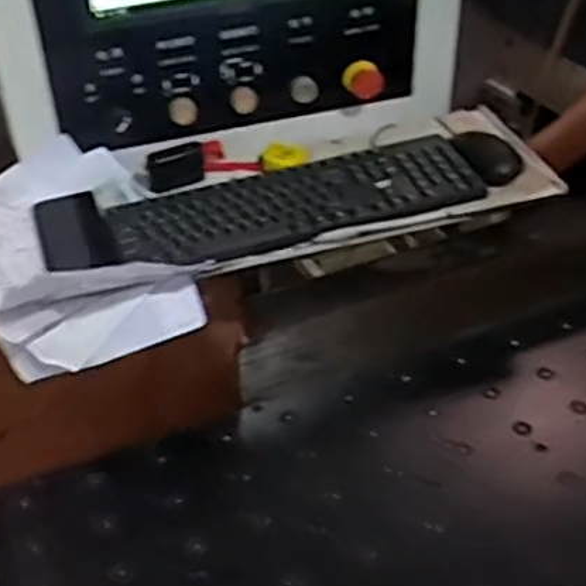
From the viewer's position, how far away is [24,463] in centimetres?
218.0

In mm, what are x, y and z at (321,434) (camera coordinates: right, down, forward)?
(30, 154, 904)

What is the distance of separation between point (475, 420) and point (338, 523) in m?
0.213

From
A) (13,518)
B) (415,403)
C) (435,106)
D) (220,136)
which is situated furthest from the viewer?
(435,106)

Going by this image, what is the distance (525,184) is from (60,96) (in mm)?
583

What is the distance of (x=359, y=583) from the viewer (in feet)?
2.503

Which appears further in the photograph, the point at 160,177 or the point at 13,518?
the point at 160,177

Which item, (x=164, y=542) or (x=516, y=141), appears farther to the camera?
(x=516, y=141)

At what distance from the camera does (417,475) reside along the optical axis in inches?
34.70

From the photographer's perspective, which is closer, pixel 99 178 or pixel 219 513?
pixel 219 513

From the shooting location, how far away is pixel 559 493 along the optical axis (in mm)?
850

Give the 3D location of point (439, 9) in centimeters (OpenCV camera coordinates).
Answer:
(18.6, -36.1, 105.5)

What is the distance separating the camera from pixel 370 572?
775mm

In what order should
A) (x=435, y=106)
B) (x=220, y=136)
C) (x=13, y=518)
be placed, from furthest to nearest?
(x=435, y=106), (x=220, y=136), (x=13, y=518)

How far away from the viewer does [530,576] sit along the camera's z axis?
78.4cm

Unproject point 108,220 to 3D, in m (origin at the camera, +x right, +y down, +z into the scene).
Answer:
(-0.212, -0.082, 0.925)

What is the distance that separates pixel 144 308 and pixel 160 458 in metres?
0.171

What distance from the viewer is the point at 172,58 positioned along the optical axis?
1009 millimetres

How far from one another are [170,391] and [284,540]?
1.432 m

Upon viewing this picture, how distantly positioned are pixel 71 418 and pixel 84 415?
0.118 ft

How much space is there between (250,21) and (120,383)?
135.7 cm

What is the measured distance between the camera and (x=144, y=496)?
33.02 inches

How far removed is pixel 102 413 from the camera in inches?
86.94
